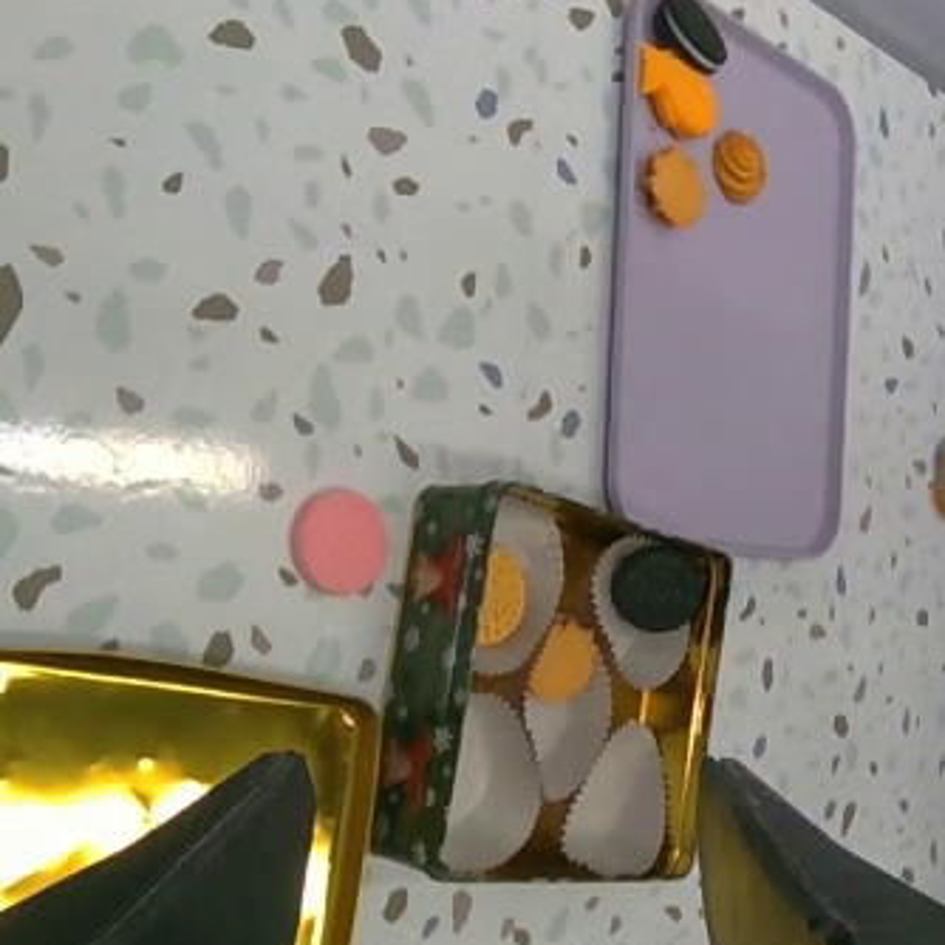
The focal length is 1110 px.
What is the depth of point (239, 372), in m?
0.434
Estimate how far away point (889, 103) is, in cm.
78.8
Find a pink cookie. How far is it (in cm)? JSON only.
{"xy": [338, 530], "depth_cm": 46.2}
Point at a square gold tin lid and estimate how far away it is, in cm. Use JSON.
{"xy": [63, 756], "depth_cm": 38.7}
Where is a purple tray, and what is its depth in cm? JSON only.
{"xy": [728, 304], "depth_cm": 65.1}
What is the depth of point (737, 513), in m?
0.663
